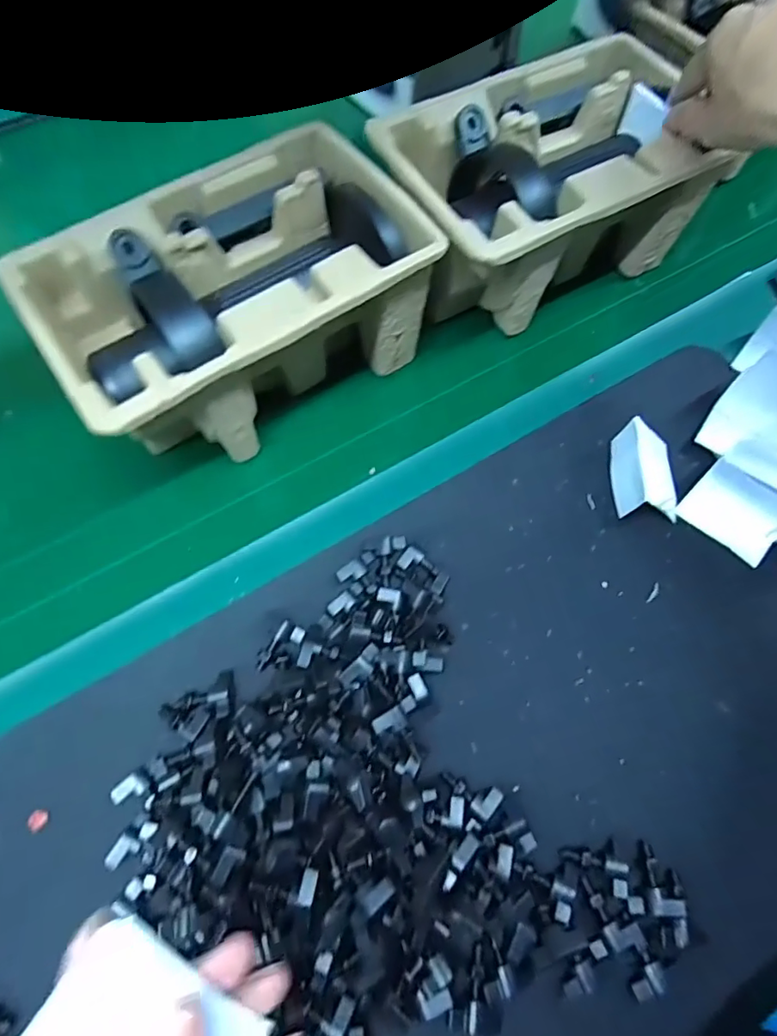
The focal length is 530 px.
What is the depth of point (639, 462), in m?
0.33
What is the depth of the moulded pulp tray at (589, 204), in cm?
39.7
